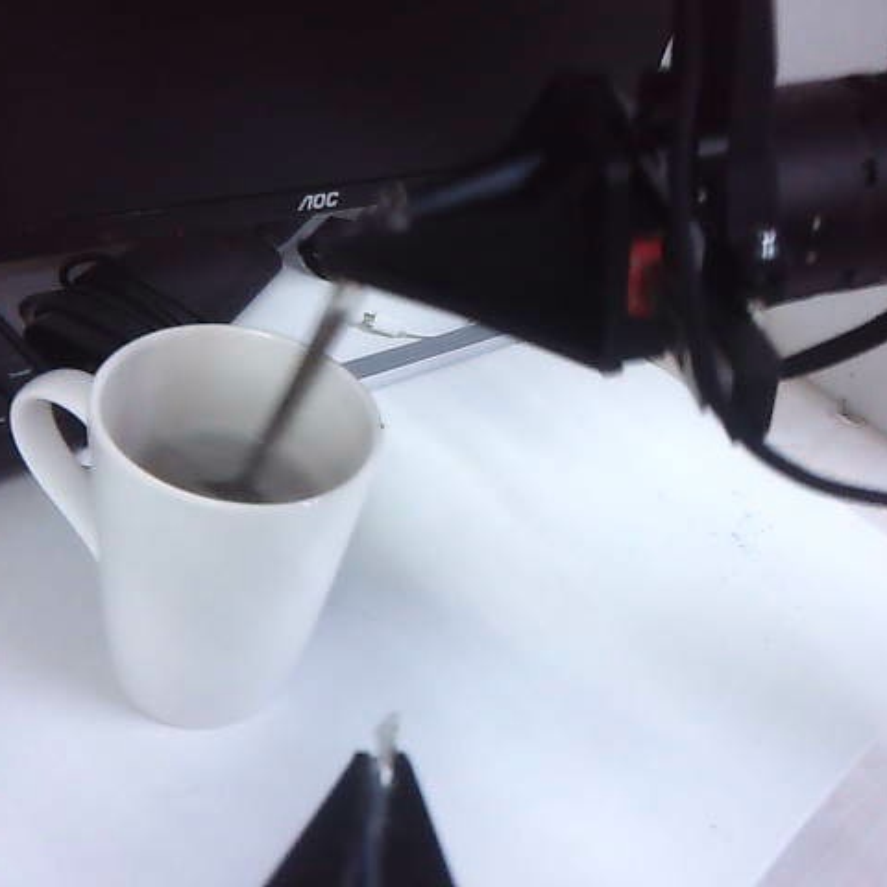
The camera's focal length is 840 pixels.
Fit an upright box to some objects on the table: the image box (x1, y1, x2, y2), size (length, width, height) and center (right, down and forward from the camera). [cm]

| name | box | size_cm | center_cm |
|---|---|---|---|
| white mug | [11, 325, 381, 728] | [15.0, 7.7, 12.3] | [-10.2, 1.8, 29.3] |

